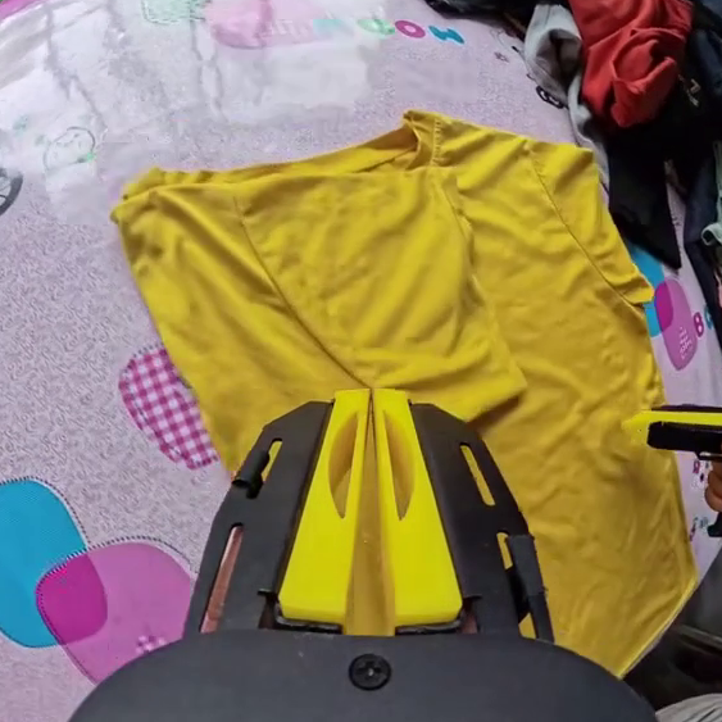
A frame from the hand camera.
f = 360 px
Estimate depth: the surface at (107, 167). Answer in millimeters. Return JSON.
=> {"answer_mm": 204}
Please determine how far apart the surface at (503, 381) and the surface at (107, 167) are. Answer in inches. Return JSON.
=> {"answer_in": 13.2}
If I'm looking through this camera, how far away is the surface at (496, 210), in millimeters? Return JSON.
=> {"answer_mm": 286}
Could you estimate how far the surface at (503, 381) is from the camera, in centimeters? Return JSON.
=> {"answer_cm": 25.9}
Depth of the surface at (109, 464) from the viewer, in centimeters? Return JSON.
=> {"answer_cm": 18.1}
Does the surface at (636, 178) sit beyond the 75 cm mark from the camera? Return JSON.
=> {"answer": false}
